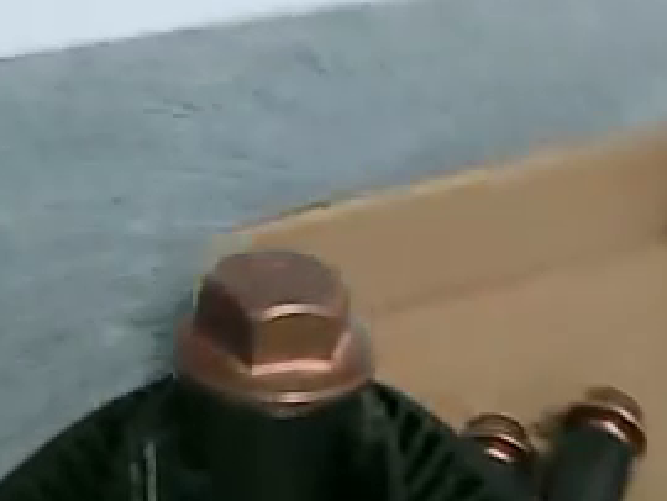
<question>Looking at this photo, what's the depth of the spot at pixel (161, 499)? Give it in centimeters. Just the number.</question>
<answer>11</answer>
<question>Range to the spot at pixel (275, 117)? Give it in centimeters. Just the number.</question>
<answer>40</answer>
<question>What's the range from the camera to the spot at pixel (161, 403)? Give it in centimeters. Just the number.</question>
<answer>11</answer>
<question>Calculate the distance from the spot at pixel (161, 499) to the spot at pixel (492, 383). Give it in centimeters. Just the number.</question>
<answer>19</answer>
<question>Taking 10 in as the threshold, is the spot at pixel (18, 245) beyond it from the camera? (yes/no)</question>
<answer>yes</answer>
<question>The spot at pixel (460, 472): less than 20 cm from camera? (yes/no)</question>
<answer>yes</answer>
